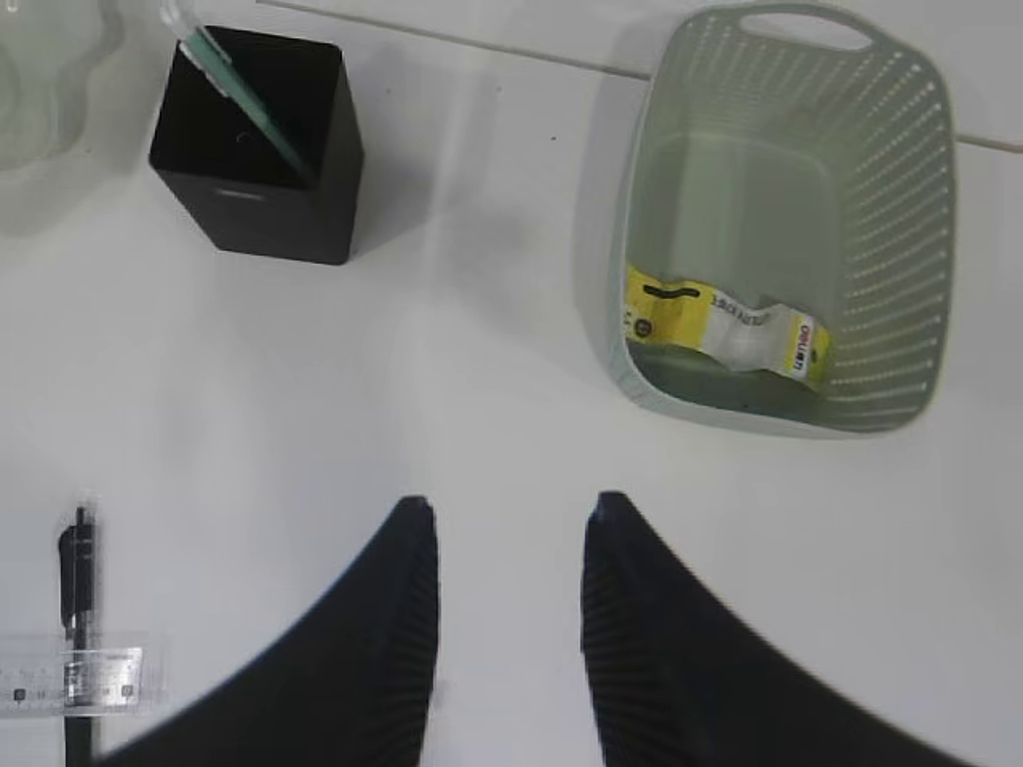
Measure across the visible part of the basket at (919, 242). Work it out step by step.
True size ≈ 16.1 cm
Edge pixels: (619, 191), (954, 243)
Size in pixels = √((954 - 619)² + (243 - 191)²) = 339 px
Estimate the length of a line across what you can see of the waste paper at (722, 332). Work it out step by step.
True size ≈ 3.6 cm
Edge pixels: (715, 360), (731, 298)
Size in pixels = √((731 - 715)² + (360 - 298)²) = 64 px
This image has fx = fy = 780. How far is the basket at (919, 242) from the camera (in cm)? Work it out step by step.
Depth = focal length × true size / size in pixels = 780 × 16.1 / 339 = 37.0 cm
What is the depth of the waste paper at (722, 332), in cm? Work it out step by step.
Depth = focal length × true size / size in pixels = 780 × 3.6 / 64 = 43.9 cm
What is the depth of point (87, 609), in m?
0.39
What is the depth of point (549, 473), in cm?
42.6
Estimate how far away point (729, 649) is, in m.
0.08
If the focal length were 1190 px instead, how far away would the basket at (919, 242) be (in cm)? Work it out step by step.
Depth = focal length × true size / size in pixels = 1190 × 16.1 / 339 = 56.5 cm
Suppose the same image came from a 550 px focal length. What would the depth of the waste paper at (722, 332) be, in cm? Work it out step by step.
Depth = focal length × true size / size in pixels = 550 × 3.6 / 64 = 30.9 cm
